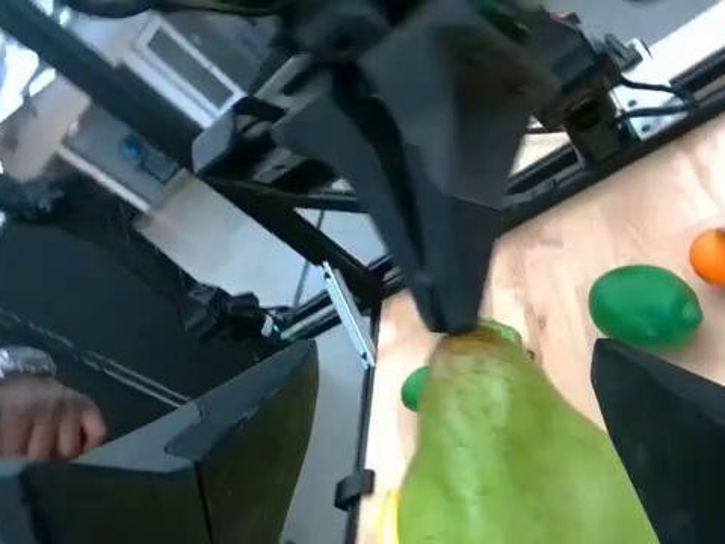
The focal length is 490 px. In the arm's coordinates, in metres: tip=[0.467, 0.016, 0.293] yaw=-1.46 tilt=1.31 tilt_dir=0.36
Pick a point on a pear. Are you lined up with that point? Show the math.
Pear: at (527, 445)
Going straight down, the gripper lands at: (529, 416)
Gap right in the picture: about -0.004 m
Gap up in the picture: about -0.006 m
Picture right, in the arm's axes = (cos(yaw), sin(yaw)) = (cos(-1.46), sin(-1.46)) = (0.111, -0.994)
Picture up, in the arm's axes = (-sin(yaw), cos(yaw)) = (0.994, 0.111)
Move = gap right * picture right + gap up * picture up = -0.004 * (0.111, -0.994) + (-0.006) * (0.994, 0.111) = (-0.006, 0.003) m
New position = tip + move = (0.467, 0.016) + (-0.006, 0.003) = (0.461, 0.019) m
Length of the move = sqrt((-0.006)^2 + 0.003^2) = 0.007 m
Lined up (within 0.02 m)? 0.007 < 0.02, so yes
